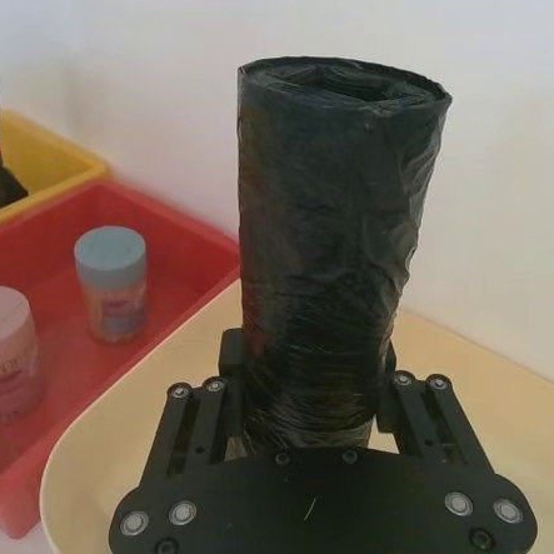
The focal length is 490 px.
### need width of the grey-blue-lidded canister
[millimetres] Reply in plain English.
43 millimetres

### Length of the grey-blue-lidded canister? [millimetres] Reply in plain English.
90 millimetres or so.

